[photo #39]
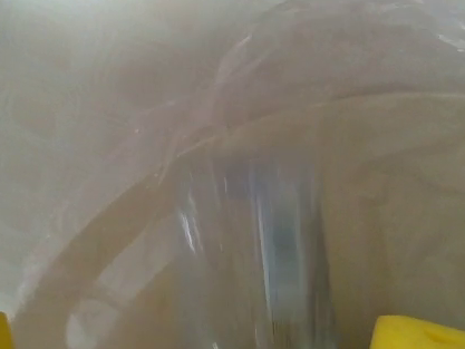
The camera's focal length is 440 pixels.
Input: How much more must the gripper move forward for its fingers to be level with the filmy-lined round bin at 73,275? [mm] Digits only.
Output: 87
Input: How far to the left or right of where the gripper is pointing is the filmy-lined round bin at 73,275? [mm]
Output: left: 53
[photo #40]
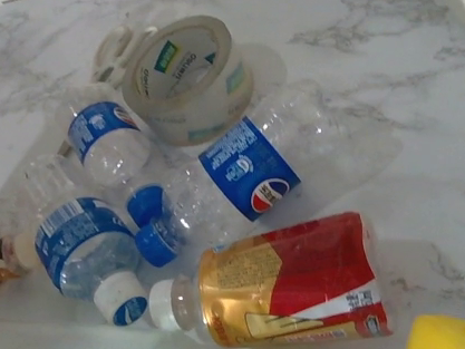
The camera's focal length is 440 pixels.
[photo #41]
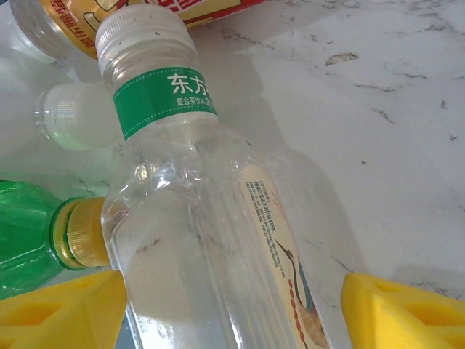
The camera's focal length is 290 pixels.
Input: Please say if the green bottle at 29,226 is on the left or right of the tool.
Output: left
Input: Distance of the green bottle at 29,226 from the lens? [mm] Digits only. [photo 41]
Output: 122
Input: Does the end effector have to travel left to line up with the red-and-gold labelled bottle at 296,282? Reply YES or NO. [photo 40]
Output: NO
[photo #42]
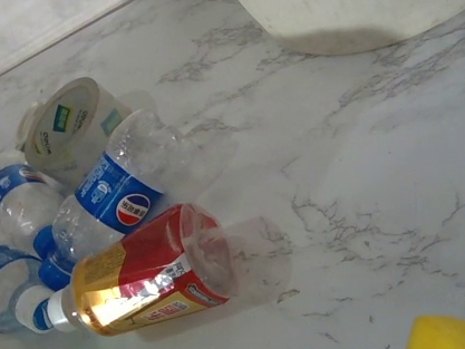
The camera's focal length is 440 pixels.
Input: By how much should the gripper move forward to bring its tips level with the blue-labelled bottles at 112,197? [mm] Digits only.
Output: 209
